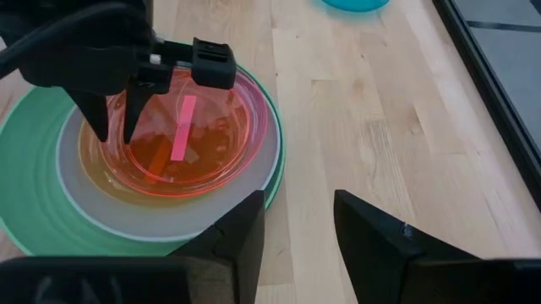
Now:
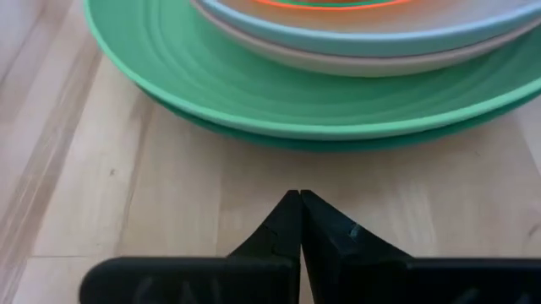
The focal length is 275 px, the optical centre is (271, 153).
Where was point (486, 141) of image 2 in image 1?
[272, 212]
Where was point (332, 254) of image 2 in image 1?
on the gripper
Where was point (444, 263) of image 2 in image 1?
on the gripper
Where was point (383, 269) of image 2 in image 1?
on the gripper
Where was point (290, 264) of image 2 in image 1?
on the gripper
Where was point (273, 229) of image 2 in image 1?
on the gripper
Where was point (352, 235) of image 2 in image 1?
on the gripper
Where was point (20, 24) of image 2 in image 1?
out of view
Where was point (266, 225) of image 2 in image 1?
on the gripper
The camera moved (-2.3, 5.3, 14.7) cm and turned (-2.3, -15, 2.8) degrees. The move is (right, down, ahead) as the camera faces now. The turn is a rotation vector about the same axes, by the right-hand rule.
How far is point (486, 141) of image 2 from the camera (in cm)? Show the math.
Same point in image 1: (272, 212)
Lens distortion: small
Without the rotation = (272, 212) rotated by (2.3, 15, -2.8) degrees = (348, 201)
Parallax in x = 348 − 486 = -138 px
Pixels from centre = 348 − 271 = 77 px
Depth = (focal length × move right − pixels from centre × move ahead) / parallax = (275 × (-2.3) − 77 × 14.7) / (-138) = (-632.5 − 1131.9) / (-138) = -1764.4 / (-138) = 12.8 cm
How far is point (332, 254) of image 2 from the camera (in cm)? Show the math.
Same point in image 1: it moves with the camera, so can't triangulate
Depth ≈ 6.5 cm
